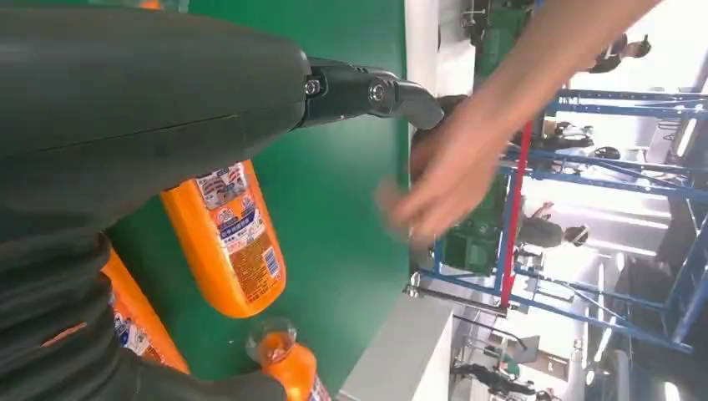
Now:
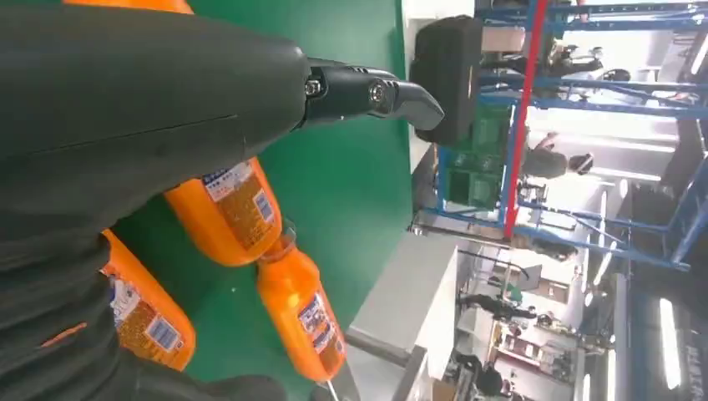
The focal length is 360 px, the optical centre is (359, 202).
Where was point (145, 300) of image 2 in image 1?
[153, 346]
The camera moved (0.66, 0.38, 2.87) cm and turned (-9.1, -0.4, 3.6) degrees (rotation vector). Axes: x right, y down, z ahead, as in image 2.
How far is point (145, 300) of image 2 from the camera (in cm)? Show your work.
In image 1: (153, 346)
Lens distortion: small
With the camera's turn undone = (153, 346) rotated by (9.1, 0.4, -3.6) degrees = (174, 294)
Disparity in x = 174 − 145 = 29 px
Pixels from centre = 174 − 359 = -185 px
Depth = (focal length × move right − pixels from centre × move ahead) ÷ disparity = (360 × 0.66 − (-185) × 2.87) ÷ 29 = (237.6 − (-530.95)) ÷ 29 = 768.55 ÷ 29 = 26.5 cm
